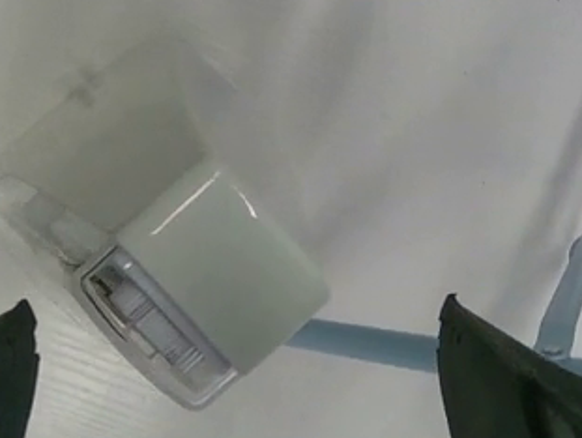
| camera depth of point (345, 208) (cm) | 35.4 |
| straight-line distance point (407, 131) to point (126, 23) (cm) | 14.0 |
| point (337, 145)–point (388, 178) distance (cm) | 3.1 |
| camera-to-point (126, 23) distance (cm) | 31.4 |
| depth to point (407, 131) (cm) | 35.7 |
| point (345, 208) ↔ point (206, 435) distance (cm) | 12.7 |
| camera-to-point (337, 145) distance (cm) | 34.8 |
